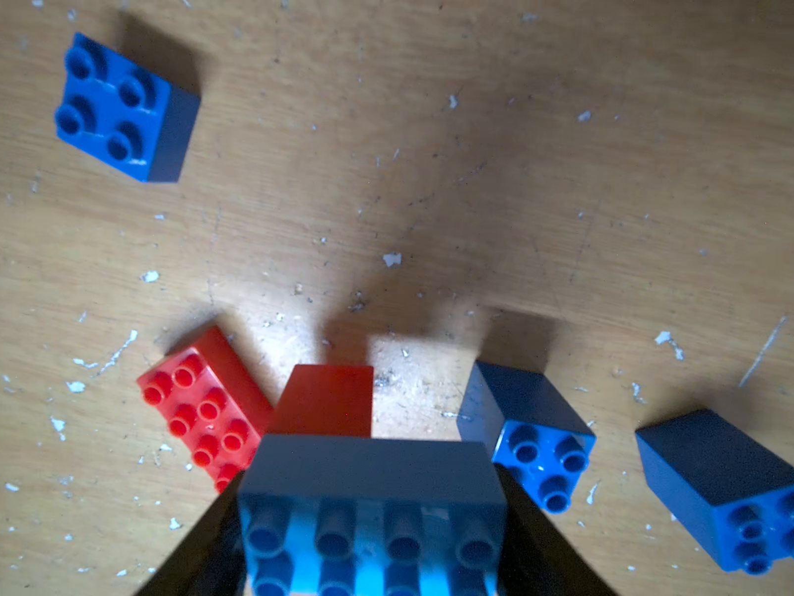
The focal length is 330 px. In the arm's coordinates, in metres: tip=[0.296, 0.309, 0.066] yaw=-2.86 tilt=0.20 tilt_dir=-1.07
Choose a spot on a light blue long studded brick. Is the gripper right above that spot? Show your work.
Light blue long studded brick: at (367, 516)
Spot straight below the gripper: (360, 486)
Offset right in the image: about 0.003 m
Offset up in the image: about 0.014 m, ignoring height (the point only appears below the landing spot because of the viewpoint)
Image right, in the arm's axes = (cos(yaw), sin(yaw)) = (cos(-2.86), sin(-2.86)) = (-0.961, -0.278)
Image up, in the arm's axes = (-sin(yaw), cos(yaw)) = (0.278, -0.961)
Move = offset right * image right + offset up * image up = 0.003 * (-0.961, -0.278) + 0.014 * (0.278, -0.961) = (0.001, -0.014) m
New position = tip + move = (0.296, 0.309) + (0.001, -0.014) = (0.297, 0.295) m
Distance to move = sqrt(0.001^2 + (-0.014)^2) = 0.014 m
Lined up (within 0.02 m)? 0.014 < 0.02, so yes
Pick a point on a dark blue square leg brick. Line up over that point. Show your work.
Dark blue square leg brick: at (126, 116)
Spot straight below the gripper: (360, 486)
Offset right in the image: about -0.078 m
Offset up in the image: about 0.097 m
Image right, in the arm's axes = (cos(yaw), sin(yaw)) = (cos(-2.86), sin(-2.86)) = (-0.961, -0.278)
Image up, in the arm's axes = (-sin(yaw), cos(yaw)) = (0.278, -0.961)
Move = offset right * image right + offset up * image up = -0.078 * (-0.961, -0.278) + 0.097 * (0.278, -0.961) = (0.102, -0.072) m
New position = tip + move = (0.296, 0.309) + (0.102, -0.072) = (0.398, 0.237) m
Distance to move = sqrt(0.102^2 + (-0.072)^2) = 0.125 m
Lined up before the move (within 0.02 m)? 0.125 >= 0.02, so no
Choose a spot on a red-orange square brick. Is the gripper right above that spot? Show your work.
Red-orange square brick: at (202, 390)
Spot straight below the gripper: (360, 486)
Offset right in the image: about -0.066 m
Offset up in the image: about 0.002 m
Image right, in the arm's axes = (cos(yaw), sin(yaw)) = (cos(-2.86), sin(-2.86)) = (-0.961, -0.278)
Image up, in the arm's axes = (-sin(yaw), cos(yaw)) = (0.278, -0.961)
Move = offset right * image right + offset up * image up = -0.066 * (-0.961, -0.278) + 0.002 * (0.278, -0.961) = (0.064, 0.016) m
New position = tip + move = (0.296, 0.309) + (0.064, 0.016) = (0.360, 0.325) m
Distance to move = sqrt(0.064^2 + 0.016^2) = 0.066 m
Lined up (within 0.02 m)? 0.066 >= 0.02, so no
